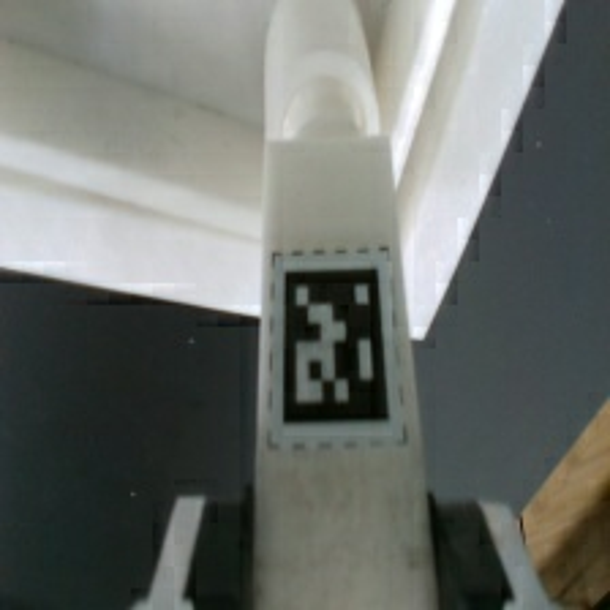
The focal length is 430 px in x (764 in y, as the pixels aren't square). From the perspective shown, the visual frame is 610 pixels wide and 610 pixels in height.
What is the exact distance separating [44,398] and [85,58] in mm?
118

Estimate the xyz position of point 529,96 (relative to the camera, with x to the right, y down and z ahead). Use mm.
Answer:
(81, -42, 158)

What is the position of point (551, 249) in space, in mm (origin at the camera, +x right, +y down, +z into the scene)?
(107, -13, 192)

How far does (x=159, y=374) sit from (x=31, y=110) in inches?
3.83

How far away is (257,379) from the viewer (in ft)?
0.709

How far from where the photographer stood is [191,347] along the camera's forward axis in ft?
0.667

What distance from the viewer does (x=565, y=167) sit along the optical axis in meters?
0.173

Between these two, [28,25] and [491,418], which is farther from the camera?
[491,418]

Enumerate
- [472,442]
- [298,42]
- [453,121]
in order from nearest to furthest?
[298,42] → [453,121] → [472,442]

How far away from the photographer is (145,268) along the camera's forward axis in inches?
5.58

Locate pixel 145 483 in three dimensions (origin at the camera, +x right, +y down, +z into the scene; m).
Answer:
(-0.095, 0.060, 0.251)

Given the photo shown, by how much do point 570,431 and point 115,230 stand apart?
0.835ft

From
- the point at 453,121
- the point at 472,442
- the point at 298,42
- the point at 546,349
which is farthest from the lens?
the point at 472,442

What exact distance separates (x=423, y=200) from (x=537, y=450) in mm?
176

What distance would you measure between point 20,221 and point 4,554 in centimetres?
20.9

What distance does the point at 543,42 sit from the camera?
0.116 metres

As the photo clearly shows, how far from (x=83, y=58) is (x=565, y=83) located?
166mm

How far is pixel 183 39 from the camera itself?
5.40 inches

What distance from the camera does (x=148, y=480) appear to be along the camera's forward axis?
25.0 cm

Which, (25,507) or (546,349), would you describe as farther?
(25,507)

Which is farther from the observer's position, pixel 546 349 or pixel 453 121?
pixel 546 349

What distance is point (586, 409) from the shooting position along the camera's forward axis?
0.816 ft

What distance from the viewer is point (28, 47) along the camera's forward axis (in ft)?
0.443
